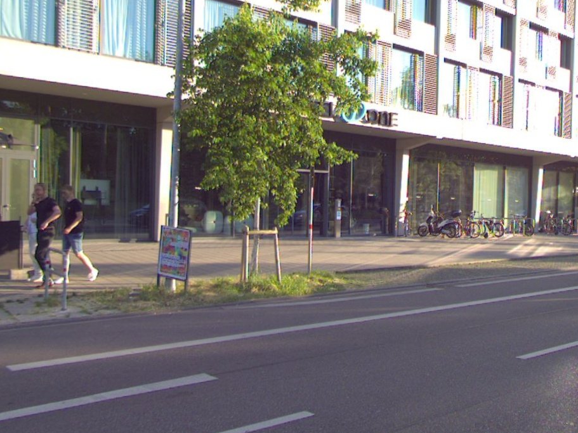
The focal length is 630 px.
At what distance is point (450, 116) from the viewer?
26311 mm

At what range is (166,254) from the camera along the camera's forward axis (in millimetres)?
11406

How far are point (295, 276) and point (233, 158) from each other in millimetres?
3059

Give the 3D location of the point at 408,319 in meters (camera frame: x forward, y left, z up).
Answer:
(9.11, -1.76, -1.45)

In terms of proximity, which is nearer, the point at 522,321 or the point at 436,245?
the point at 522,321

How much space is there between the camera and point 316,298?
11502mm

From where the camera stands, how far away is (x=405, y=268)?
16.2 m

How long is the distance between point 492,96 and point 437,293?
1973 centimetres

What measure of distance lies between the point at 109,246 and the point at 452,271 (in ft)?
30.9

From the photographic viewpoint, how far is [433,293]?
12.2 meters

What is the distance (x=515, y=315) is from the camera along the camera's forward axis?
9502 millimetres

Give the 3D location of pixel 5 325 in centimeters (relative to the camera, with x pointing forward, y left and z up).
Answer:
(881, 384, -143)

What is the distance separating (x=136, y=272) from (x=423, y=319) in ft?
22.5

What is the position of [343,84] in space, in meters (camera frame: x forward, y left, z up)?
(11.02, -0.97, 2.23)

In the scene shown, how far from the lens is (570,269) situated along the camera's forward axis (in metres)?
17.5

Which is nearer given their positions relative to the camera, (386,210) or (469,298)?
(469,298)

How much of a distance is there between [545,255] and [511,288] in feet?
29.4

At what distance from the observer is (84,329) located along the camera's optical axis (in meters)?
8.64

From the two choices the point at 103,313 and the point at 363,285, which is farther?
the point at 363,285

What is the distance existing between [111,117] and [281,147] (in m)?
8.19

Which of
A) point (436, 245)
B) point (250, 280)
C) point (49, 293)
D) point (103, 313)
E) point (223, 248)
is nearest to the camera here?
point (103, 313)

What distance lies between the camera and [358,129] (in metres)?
25.2

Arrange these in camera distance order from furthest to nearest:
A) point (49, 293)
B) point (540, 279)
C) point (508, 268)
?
point (508, 268) > point (540, 279) > point (49, 293)
